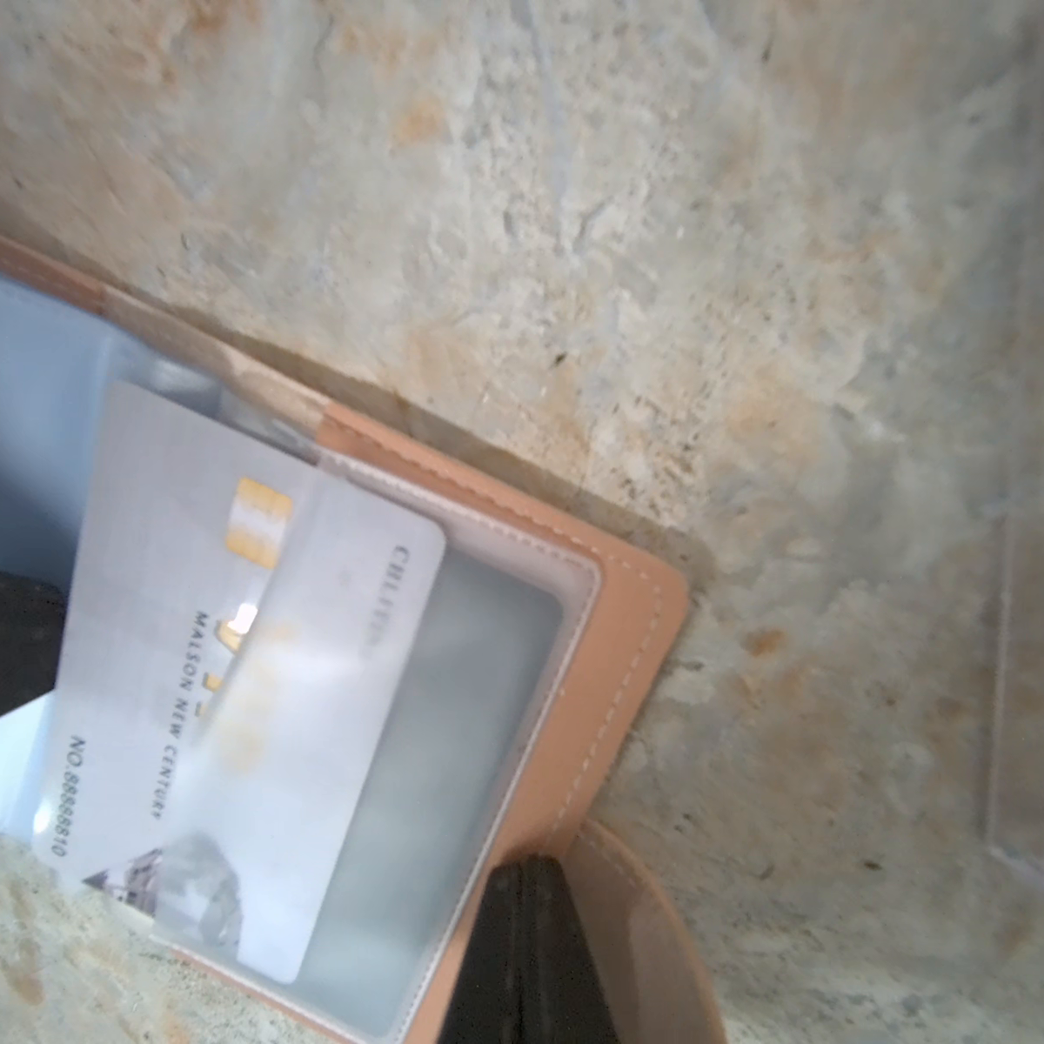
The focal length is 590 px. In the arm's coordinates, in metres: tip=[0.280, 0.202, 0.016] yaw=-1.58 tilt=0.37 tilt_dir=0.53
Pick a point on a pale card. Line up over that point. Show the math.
Pale card: at (224, 679)
Spot straight below the gripper: (538, 859)
Error right in the picture ~ -0.053 m
Error up in the picture ~ 0.029 m
Picture right, in the arm's axes = (cos(yaw), sin(yaw)) = (cos(-1.58), sin(-1.58)) = (-0.009, -1.000)
Picture up, in the arm's axes = (-sin(yaw), cos(yaw)) = (1.000, -0.009)
Move = error right * picture right + error up * picture up = -0.053 * (-0.009, -1.000) + 0.029 * (1.000, -0.009) = (0.029, 0.053) m
Target = tip + move = (0.280, 0.202) + (0.029, 0.053) = (0.309, 0.255) m
Distance to move = sqrt(0.029**2 + 0.053**2) = 0.060 m
Already lined up (within 0.02 m)? 0.060 >= 0.02, so no
